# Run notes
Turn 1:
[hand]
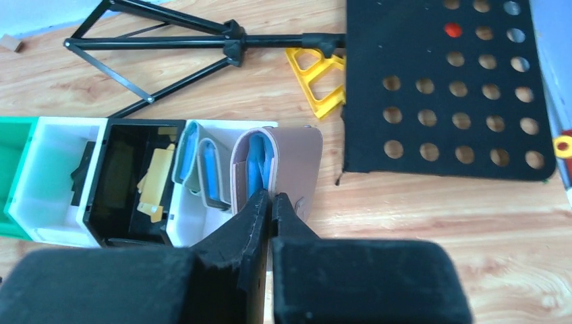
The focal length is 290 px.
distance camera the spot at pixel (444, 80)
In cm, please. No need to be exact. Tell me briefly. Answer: Around 37 centimetres.
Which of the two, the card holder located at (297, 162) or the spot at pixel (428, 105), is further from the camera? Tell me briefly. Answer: The farther one is the spot at pixel (428, 105).
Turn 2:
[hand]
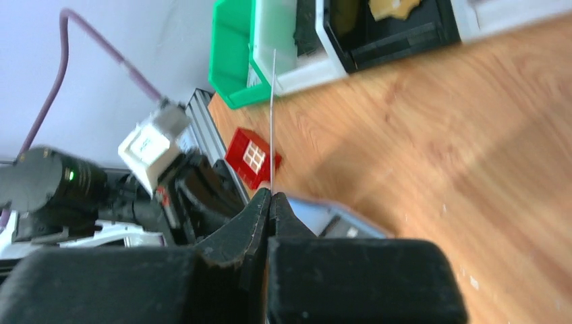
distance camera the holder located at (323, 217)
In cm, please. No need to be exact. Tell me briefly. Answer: Around 29 centimetres.
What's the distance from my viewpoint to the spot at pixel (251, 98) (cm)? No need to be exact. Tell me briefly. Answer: Looks like 47 centimetres.
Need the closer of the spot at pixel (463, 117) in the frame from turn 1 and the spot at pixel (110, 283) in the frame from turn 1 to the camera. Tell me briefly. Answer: the spot at pixel (110, 283) in the frame from turn 1
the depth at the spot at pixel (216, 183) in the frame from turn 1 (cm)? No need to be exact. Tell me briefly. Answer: 32 centimetres.
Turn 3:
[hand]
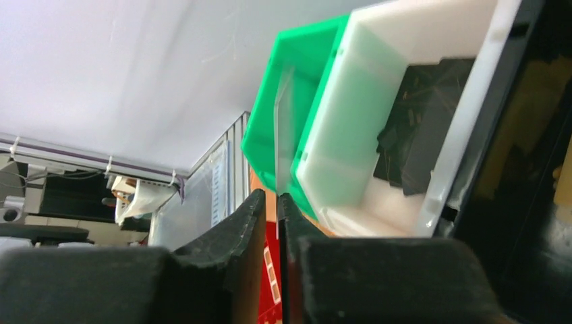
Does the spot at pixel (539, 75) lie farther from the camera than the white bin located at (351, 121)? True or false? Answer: false
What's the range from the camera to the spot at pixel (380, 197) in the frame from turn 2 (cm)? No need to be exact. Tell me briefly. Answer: Roughly 33 centimetres.
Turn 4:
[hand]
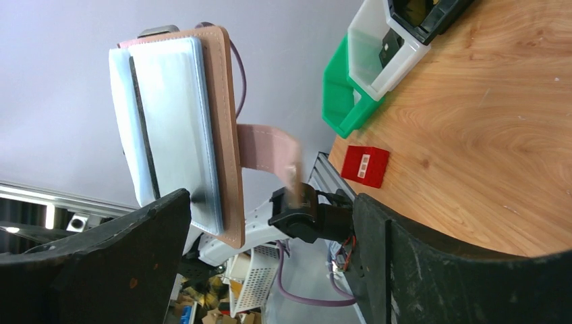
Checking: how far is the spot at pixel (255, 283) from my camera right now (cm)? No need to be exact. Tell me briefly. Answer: The spot at pixel (255, 283) sits about 89 centimetres away.
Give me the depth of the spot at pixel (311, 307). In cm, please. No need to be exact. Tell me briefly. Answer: Depth: 61 centimetres.
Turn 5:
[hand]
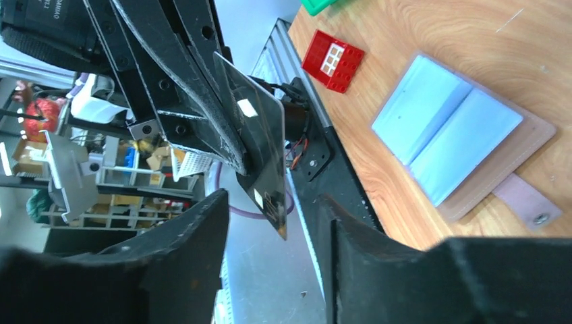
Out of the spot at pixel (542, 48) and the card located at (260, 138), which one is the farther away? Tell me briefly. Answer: That's the spot at pixel (542, 48).
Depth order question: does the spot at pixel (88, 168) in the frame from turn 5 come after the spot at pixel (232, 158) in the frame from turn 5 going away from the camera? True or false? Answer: true
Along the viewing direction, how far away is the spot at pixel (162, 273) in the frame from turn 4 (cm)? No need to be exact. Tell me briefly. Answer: It's 11 centimetres away.
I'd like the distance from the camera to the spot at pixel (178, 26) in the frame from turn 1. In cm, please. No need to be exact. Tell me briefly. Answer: The depth is 50 centimetres.
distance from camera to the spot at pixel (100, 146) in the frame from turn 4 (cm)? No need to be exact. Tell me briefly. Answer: It's roughly 73 centimetres from the lens.
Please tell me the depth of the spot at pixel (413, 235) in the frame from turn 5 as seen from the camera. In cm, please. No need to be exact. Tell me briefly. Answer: It's about 29 centimetres away.
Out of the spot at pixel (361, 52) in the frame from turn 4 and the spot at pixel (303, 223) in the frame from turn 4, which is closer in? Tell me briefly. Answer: The spot at pixel (303, 223) in the frame from turn 4 is closer.
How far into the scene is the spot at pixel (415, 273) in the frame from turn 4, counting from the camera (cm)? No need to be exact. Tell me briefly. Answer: It's roughly 7 centimetres from the lens.
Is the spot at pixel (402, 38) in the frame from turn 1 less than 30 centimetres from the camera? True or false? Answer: false
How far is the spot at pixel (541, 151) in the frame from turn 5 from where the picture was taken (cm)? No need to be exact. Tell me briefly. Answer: Approximately 21 centimetres.
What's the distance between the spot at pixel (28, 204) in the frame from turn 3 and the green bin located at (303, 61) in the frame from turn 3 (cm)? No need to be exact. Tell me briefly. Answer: Close to 75 centimetres.
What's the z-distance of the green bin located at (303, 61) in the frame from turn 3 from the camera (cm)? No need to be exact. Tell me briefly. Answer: Roughly 33 centimetres from the viewpoint.
